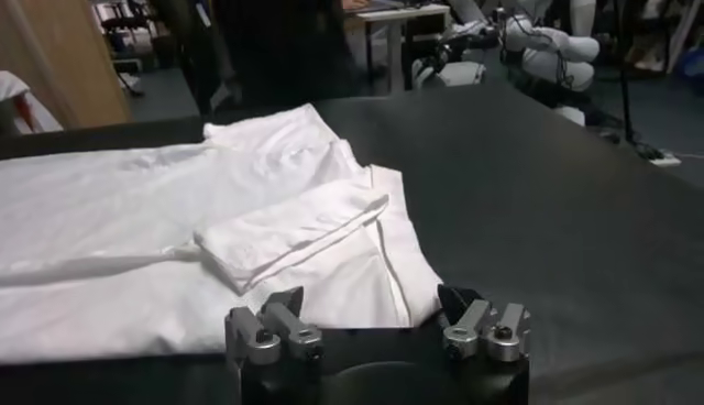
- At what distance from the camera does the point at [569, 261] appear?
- Approximately 0.272 metres
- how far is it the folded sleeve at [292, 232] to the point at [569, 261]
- Approximately 0.218 metres
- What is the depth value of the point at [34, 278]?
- Approximately 0.296 metres
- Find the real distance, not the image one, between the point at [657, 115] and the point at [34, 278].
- Approximately 2.895 metres
